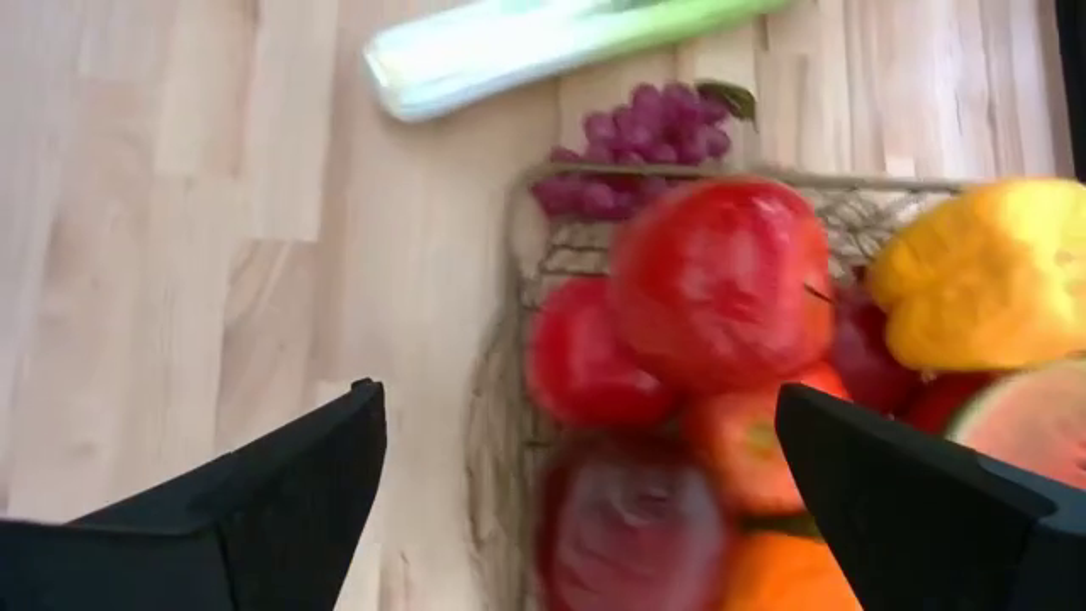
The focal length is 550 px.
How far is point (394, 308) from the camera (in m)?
0.311
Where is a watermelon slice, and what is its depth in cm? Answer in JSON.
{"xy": [1020, 423], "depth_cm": 20.4}
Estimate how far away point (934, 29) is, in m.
0.396
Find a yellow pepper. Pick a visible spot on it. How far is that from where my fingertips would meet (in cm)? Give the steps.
Where the fingertips would meet: at (592, 403), depth: about 10.9 cm
Yellow pepper: at (978, 272), depth: about 20.8 cm
Ahead = object depth - fingertip depth = 20.8 - 10.9 = 9.9 cm
Right of the fingertips: about 15.7 cm
Down from the fingertips: about -3.3 cm
Total distance = sqrt(ahead^2 + right^2 + down^2) = sqrt(9.9^2 + 15.7^2 + (-3.3)^2) = 18.9 cm
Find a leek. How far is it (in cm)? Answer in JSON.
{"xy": [484, 48], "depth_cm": 30.1}
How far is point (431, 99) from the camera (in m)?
0.301
